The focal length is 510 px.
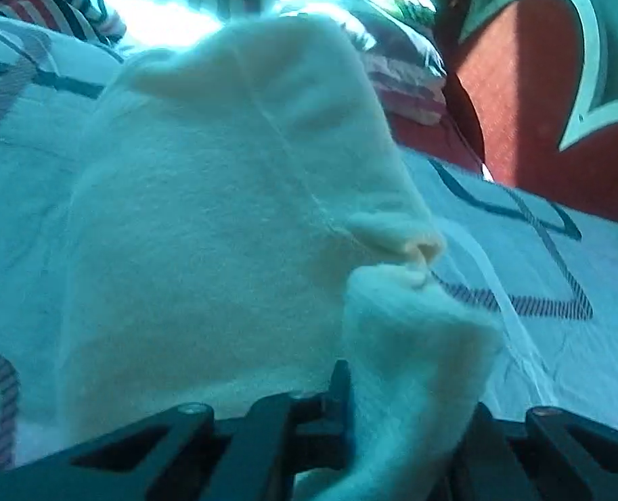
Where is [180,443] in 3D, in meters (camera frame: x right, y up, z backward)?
(-0.023, -0.033, -0.081)

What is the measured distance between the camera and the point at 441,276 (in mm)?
388

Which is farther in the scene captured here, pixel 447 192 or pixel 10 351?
pixel 447 192

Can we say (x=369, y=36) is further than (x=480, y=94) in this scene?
No

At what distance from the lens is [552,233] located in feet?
1.856

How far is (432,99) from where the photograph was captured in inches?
53.42

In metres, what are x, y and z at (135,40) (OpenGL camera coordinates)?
(-0.410, 0.478, -1.042)

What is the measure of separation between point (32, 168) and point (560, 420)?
0.304 meters

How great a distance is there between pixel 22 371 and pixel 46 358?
1.4cm

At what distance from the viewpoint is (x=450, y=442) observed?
8.2 cm

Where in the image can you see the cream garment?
[222, 215]

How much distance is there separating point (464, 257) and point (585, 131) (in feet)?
2.963

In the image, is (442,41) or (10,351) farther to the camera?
(442,41)

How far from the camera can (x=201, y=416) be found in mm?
91

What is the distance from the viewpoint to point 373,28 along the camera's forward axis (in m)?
1.272

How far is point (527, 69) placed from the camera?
50.92 inches

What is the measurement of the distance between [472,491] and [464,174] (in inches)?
21.65

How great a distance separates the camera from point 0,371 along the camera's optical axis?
0.181 metres
